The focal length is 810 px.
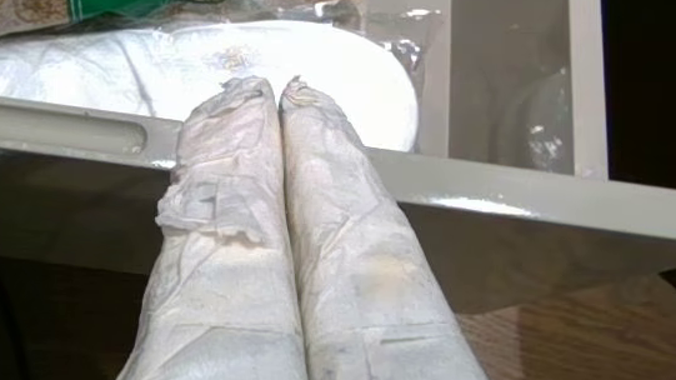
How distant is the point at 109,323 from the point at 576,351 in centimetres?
49.3

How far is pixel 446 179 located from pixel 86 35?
0.26m

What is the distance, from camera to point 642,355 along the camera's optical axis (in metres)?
0.93

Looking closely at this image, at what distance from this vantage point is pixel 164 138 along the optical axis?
0.896ft

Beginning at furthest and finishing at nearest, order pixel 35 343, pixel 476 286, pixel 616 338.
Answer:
pixel 616 338 → pixel 35 343 → pixel 476 286

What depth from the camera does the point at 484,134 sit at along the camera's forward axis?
46.4cm

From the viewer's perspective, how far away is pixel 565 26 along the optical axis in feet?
1.26

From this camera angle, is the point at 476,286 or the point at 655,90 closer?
the point at 476,286

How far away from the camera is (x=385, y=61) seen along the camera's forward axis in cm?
46.8

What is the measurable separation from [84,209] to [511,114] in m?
0.23

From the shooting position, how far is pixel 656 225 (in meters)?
0.31

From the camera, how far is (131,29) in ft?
1.53

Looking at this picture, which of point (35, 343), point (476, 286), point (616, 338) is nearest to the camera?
point (476, 286)

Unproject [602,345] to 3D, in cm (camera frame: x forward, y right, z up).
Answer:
(92.3, 27.6, -16.5)

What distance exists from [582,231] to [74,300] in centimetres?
62.3

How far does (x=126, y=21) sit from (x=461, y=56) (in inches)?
8.07

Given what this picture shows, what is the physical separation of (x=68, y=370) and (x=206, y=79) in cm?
46.6

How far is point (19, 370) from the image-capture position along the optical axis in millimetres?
776

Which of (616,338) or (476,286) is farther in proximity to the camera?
(616,338)

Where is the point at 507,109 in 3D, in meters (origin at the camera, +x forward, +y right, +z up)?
(0.438, 0.086, 0.042)

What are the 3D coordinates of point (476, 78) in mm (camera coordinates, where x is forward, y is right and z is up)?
(485, 78, 65)

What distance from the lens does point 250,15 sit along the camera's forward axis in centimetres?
48.5
